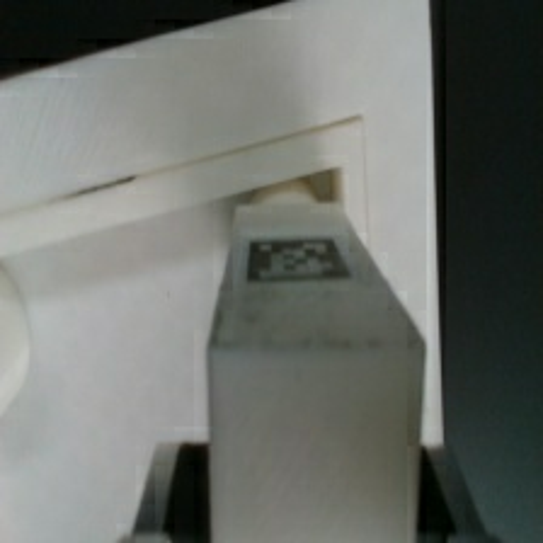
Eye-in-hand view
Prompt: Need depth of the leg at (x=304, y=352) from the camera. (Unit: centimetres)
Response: It's 6 centimetres away.

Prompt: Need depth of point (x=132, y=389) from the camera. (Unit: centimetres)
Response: It's 15 centimetres away.

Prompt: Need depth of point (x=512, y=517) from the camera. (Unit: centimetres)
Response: It's 17 centimetres away.

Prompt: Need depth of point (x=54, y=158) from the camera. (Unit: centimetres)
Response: It's 11 centimetres away.

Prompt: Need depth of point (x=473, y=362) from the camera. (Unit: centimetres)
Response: It's 15 centimetres away.

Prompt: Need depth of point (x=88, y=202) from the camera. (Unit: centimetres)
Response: It's 11 centimetres away.

